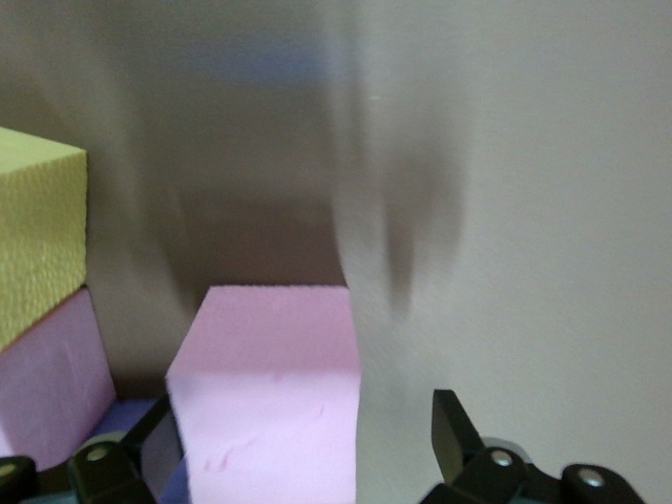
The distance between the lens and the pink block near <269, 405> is 5.0 inches.
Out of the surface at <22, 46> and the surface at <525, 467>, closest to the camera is the surface at <525, 467>.
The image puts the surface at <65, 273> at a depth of 6.4 inches.
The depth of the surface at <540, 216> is 6.6 inches.
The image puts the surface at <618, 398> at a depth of 8.1 inches.
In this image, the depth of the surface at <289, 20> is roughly 5.5 inches.
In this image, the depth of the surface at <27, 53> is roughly 5.6 inches.
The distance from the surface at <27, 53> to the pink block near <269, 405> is 5.9 inches.
